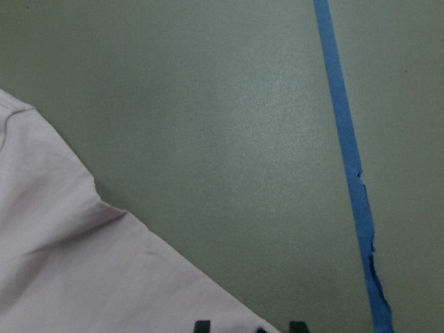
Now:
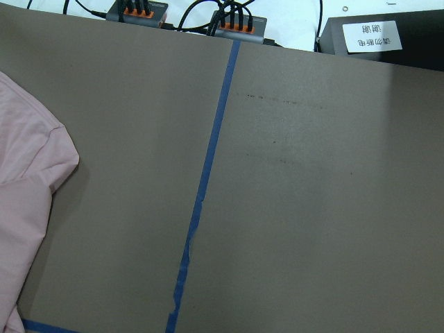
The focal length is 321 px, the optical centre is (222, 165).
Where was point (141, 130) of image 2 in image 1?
[187, 80]
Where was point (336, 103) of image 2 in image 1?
out of view
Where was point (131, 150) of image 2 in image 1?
[180, 119]
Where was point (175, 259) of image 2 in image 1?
[354, 315]
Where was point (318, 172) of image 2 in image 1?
out of view
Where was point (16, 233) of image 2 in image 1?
out of view
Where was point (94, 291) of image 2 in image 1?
out of view
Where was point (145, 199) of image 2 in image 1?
[240, 204]
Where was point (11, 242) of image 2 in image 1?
out of view
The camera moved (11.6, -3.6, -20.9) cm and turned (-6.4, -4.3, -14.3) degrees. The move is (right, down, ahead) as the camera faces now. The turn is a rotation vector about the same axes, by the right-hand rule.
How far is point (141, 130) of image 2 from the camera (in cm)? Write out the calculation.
In image 1: (187, 80)
Lens distortion: small
Corrected for the turn = (187, 80) rotated by (6.4, 4.3, 14.3) degrees = (238, 38)
Disparity in x = 238 - 141 = 97 px
Pixels from centre = 238 - 222 = 16 px
Depth = (focal length × move right - pixels from centre × move ahead) / disparity = (321 × 11.6 - 16 × (-20.9)) / 97 = (3723.6 - (-334.4)) / 97 = 4058 / 97 = 41.8 cm
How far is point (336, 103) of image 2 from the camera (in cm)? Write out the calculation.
In image 1: out of view, so can't triangulate
Depth by eye ≈ 41.4 cm
